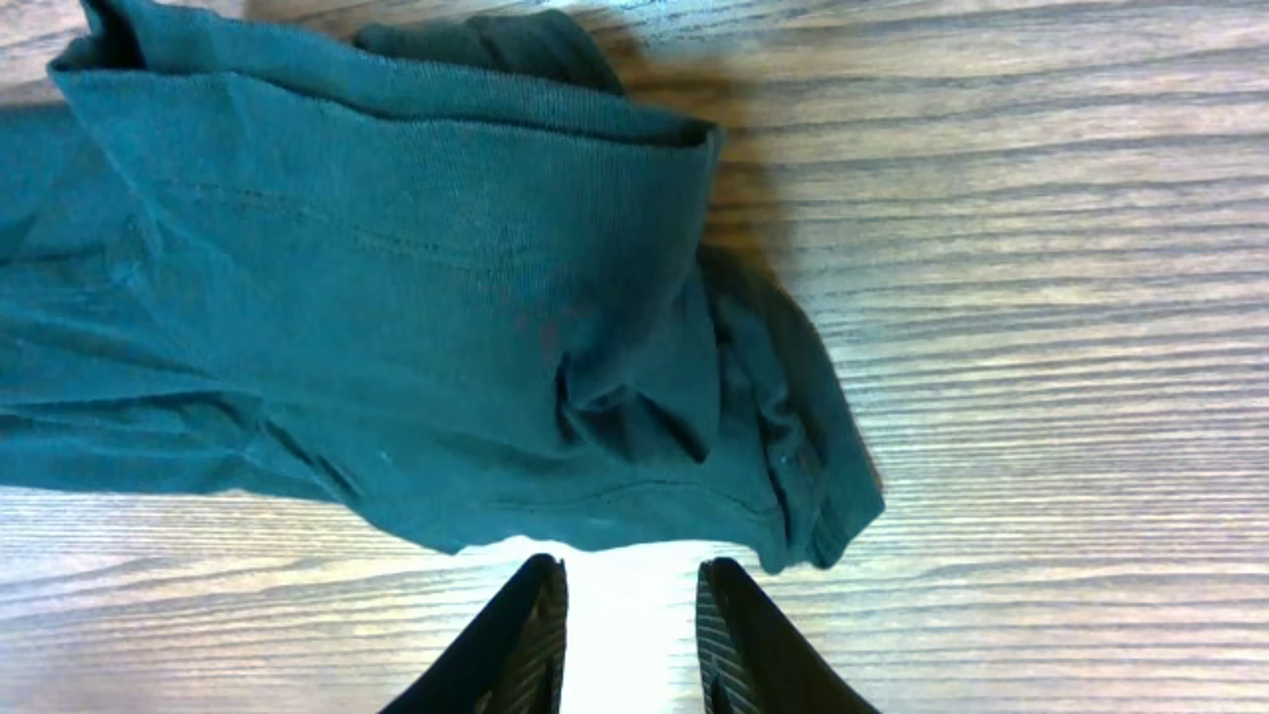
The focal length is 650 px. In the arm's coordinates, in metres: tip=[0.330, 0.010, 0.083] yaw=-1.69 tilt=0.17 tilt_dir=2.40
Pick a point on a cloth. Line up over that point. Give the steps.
Cloth: at (411, 197)
Spot straight below the gripper: (658, 351)
Gap right in the image: about -0.056 m
Gap up in the image: about 0.035 m
Image right, in the arm's axes = (cos(yaw), sin(yaw)) = (cos(-1.69), sin(-1.69)) = (-0.119, -0.993)
Image up, in the arm's axes = (-sin(yaw), cos(yaw)) = (0.993, -0.119)
Move = gap right * image right + gap up * image up = -0.056 * (-0.119, -0.993) + 0.035 * (0.993, -0.119) = (0.041, 0.051) m
Target = tip + move = (0.330, 0.010) + (0.041, 0.051) = (0.371, 0.061) m
Length of the move = sqrt(0.041^2 + 0.051^2) = 0.065 m
Already lined up (within 0.02 m)? 0.065 >= 0.02, so no
